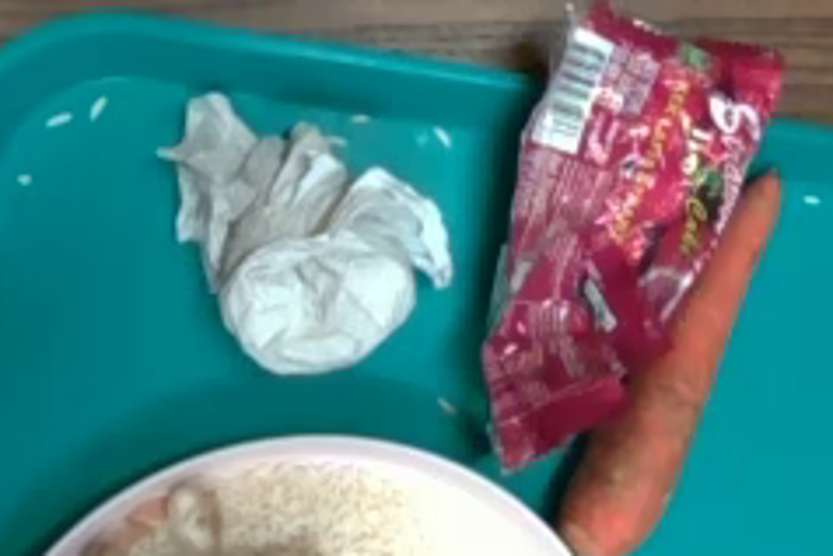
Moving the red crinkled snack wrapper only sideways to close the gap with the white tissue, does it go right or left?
Left

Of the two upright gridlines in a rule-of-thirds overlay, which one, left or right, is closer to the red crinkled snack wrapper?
Right

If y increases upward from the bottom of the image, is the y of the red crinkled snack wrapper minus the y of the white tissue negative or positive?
Positive

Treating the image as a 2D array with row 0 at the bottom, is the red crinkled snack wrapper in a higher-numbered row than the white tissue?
Yes

